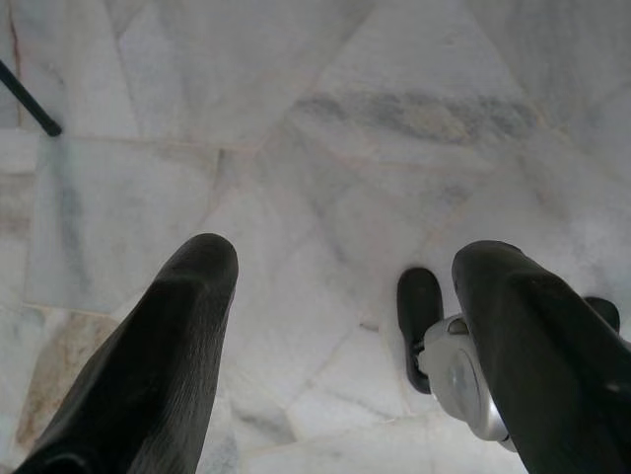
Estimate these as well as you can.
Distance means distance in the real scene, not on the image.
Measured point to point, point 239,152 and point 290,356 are 0.347 metres apart.
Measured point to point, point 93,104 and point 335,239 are 0.489 metres apart.
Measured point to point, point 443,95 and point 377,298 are 0.340 metres apart.
